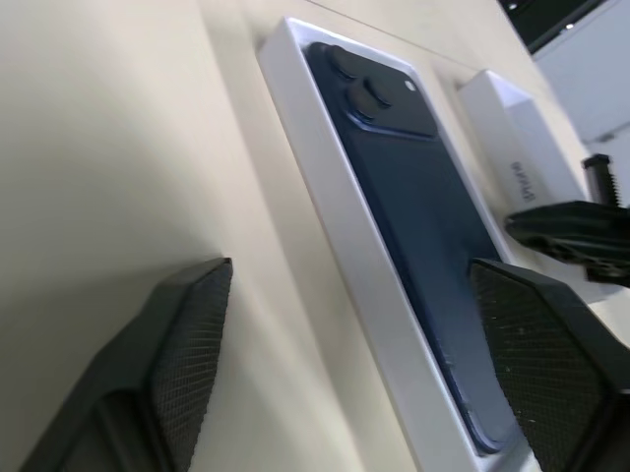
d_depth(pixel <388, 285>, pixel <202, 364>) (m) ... 0.050
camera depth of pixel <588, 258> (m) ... 0.211
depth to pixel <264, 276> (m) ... 0.117
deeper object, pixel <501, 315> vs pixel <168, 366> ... pixel <501, 315>
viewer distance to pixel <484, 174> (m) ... 0.287
